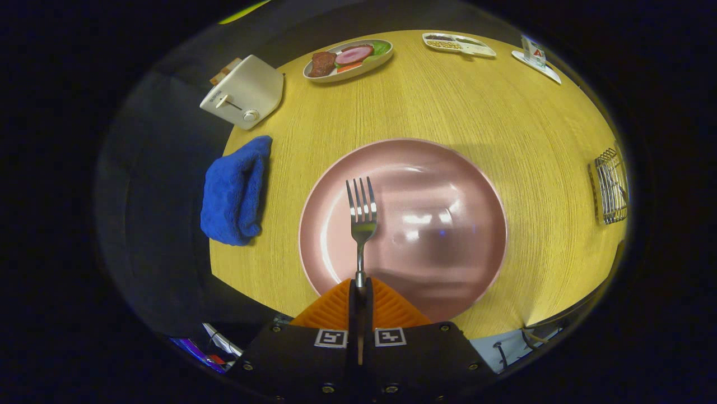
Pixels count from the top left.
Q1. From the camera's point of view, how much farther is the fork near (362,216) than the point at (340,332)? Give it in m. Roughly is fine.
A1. Depth difference is 0.10 m.

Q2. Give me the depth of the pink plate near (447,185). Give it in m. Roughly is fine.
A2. It's roughly 0.16 m from the lens.

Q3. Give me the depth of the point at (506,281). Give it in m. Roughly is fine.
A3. The depth is 0.12 m.

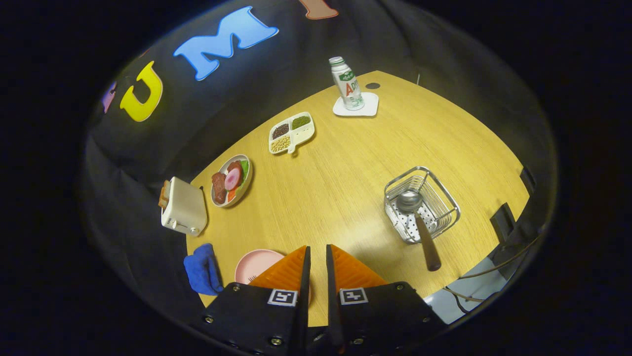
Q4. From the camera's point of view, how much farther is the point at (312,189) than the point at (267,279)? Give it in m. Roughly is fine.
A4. Depth difference is 0.28 m.

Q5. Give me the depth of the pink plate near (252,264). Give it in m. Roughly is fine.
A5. It's roughly 0.31 m from the lens.

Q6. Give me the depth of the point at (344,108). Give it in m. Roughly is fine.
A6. The depth is 0.49 m.

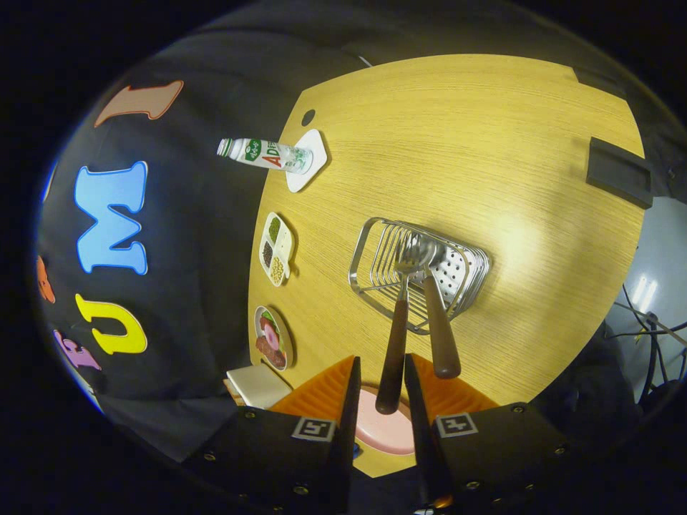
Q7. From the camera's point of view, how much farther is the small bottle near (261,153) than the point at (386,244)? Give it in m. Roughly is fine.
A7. Depth difference is 0.10 m.

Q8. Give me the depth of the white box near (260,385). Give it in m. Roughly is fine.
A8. It's roughly 0.57 m from the lens.

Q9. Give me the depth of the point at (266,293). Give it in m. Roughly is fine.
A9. The depth is 0.67 m.

